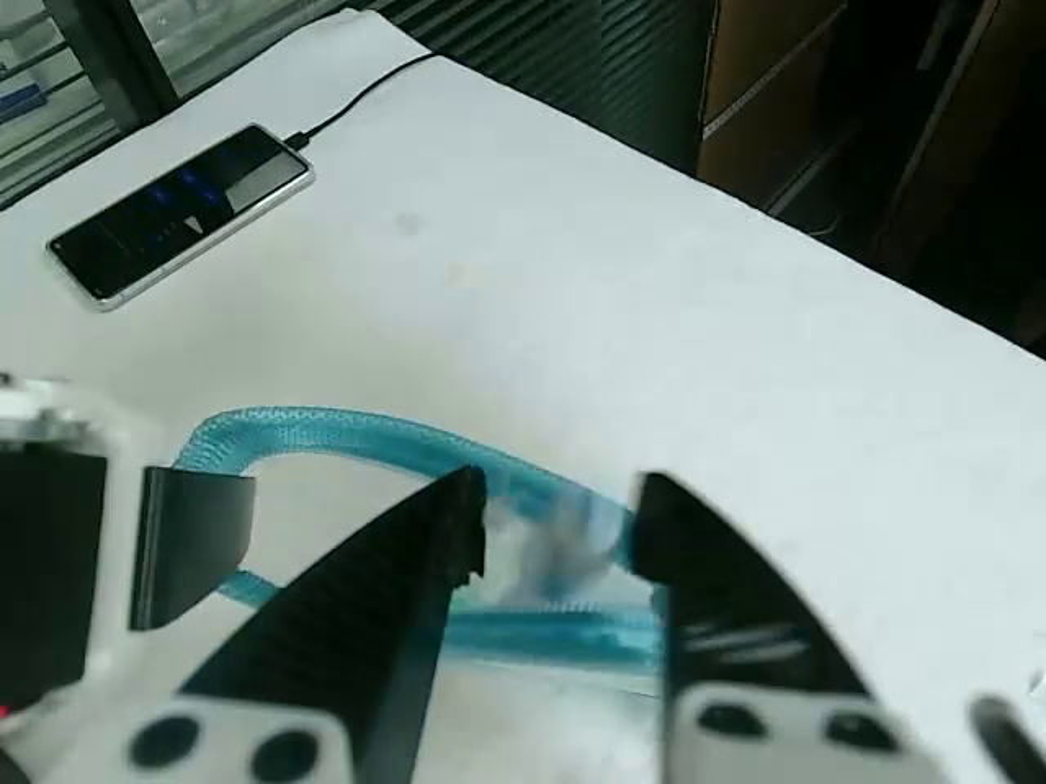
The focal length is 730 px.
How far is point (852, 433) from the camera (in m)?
0.372
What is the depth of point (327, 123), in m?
0.529
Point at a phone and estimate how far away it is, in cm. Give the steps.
Pixel: (180, 214)
Edge pixels: (72, 275), (291, 150)
Size in the image = √((291 − 72)² + (275 − 150)²) = 252 px
Physical size ≈ 15.8 cm
Depth = focal length × physical size / size in the image = 730 × 15.8 / 252 = 45.8 cm
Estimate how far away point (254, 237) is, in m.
0.470
